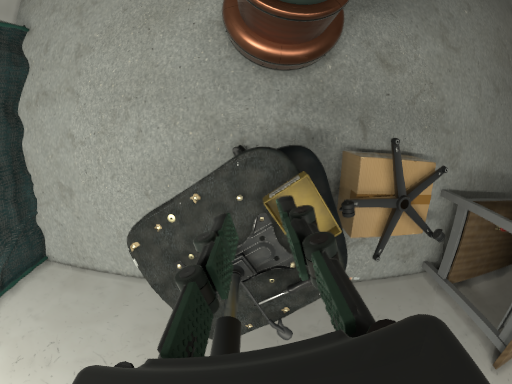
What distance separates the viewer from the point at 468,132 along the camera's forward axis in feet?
3.512

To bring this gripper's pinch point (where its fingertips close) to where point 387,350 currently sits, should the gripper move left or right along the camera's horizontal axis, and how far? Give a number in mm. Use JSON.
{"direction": "right", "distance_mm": 22}

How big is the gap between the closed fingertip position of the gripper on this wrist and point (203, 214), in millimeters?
438

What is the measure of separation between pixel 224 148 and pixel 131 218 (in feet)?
2.136

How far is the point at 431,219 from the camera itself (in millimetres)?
1225

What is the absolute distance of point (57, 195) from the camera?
117.3 centimetres

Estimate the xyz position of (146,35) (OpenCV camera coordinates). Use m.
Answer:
(-0.547, -0.782, 0.947)

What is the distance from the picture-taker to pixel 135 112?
1057 mm

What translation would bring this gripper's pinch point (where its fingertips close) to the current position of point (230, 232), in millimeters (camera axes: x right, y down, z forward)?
(-19, 2, 2)

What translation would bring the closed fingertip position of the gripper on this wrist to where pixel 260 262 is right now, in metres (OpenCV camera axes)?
(0.011, 0.154, 0.436)

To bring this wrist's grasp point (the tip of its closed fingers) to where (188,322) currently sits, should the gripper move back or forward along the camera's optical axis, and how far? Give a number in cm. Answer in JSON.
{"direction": "back", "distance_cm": 8.2}

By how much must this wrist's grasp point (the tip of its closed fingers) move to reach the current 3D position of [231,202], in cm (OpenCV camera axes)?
(-5.9, -0.2, 40.8)

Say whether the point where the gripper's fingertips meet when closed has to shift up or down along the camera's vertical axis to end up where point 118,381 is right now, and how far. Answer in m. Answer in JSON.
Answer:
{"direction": "down", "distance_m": 0.016}

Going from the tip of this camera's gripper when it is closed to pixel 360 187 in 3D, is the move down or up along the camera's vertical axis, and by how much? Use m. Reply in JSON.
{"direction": "up", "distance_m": 0.046}

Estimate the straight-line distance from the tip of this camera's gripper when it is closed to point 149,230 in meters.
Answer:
0.521

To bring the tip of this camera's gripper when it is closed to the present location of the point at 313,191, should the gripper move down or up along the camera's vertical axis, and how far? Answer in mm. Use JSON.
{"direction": "up", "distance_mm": 29}

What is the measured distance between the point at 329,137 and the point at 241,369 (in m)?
1.156

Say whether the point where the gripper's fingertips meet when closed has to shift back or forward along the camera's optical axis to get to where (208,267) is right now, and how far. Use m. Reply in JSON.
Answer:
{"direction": "back", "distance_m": 0.051}

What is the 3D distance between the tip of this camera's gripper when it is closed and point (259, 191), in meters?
0.402

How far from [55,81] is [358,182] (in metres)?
1.726
